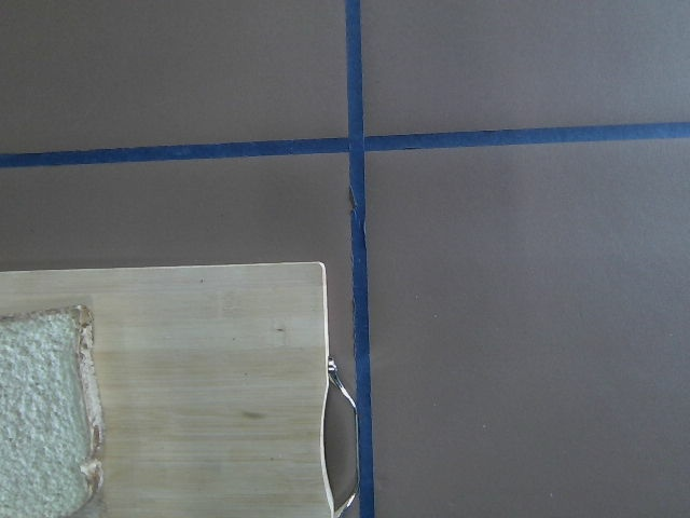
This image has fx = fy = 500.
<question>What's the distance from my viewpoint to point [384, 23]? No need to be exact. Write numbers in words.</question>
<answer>Thirty-four centimetres.</answer>
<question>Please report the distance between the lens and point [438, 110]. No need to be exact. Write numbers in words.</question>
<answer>Thirty-four centimetres.</answer>
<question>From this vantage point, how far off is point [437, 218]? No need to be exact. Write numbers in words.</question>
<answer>Thirty-four centimetres.</answer>
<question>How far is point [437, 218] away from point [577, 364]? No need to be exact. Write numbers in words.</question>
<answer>Thirteen centimetres.</answer>
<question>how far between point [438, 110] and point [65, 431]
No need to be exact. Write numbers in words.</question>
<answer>Thirty-three centimetres.</answer>
